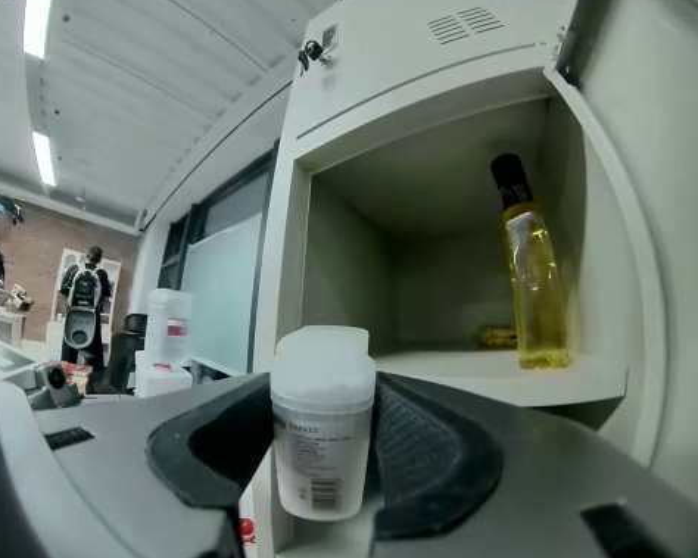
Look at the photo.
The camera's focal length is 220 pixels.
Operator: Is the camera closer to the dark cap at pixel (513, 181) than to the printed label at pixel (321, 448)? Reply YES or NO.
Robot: NO.
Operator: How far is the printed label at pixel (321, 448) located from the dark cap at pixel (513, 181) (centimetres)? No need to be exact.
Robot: Approximately 27 cm.
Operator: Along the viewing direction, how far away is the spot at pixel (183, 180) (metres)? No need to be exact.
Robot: Roughly 1.97 m.
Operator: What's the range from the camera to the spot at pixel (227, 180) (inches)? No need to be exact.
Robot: Depth: 81 in.
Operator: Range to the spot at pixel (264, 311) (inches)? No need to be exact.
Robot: The depth is 8 in.
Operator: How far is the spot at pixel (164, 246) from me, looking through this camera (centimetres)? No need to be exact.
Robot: I'd estimate 278 cm.
